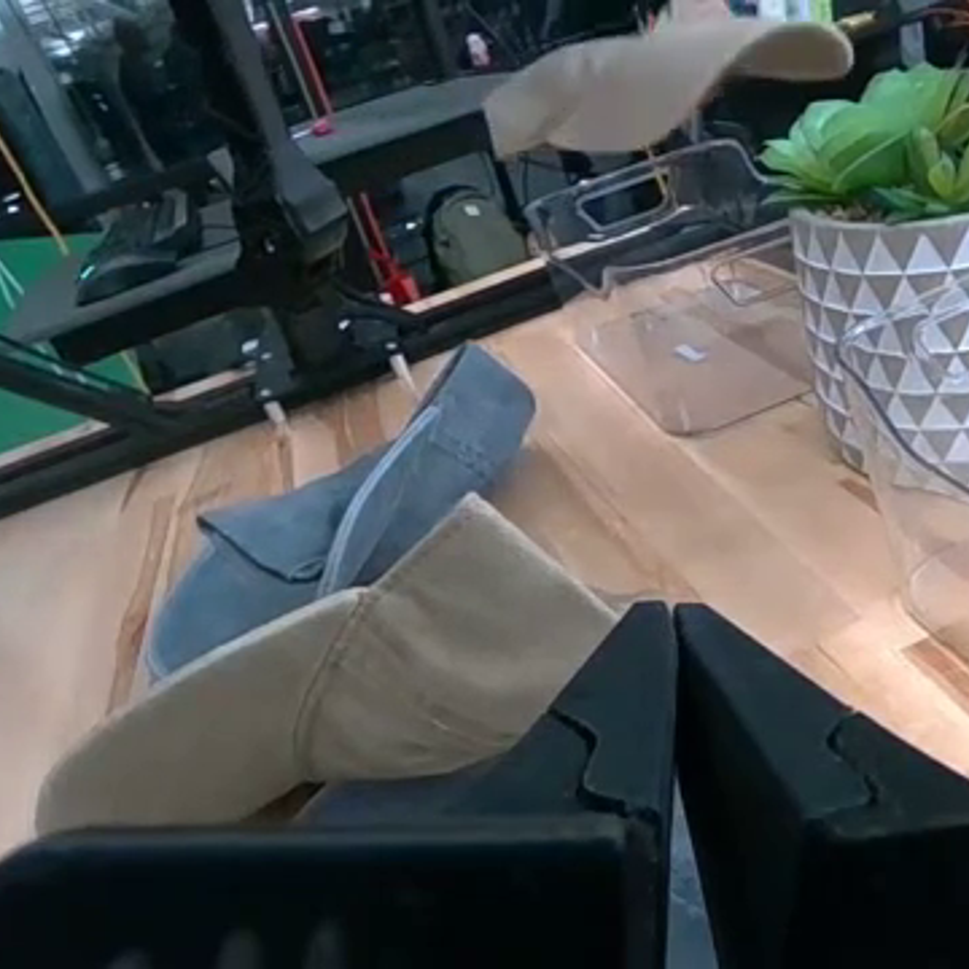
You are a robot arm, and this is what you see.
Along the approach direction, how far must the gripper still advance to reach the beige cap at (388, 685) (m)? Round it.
0.12
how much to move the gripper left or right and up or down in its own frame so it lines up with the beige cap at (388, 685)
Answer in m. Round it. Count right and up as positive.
(-0.07, -0.09)
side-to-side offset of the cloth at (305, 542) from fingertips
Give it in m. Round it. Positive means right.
-0.17
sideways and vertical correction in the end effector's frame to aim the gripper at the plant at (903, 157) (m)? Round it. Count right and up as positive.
(0.11, 0.06)
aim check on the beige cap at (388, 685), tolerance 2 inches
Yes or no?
No.
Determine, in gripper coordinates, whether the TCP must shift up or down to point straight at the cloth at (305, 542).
down
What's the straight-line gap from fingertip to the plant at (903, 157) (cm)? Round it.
30
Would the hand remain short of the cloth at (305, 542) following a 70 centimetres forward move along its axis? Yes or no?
No.
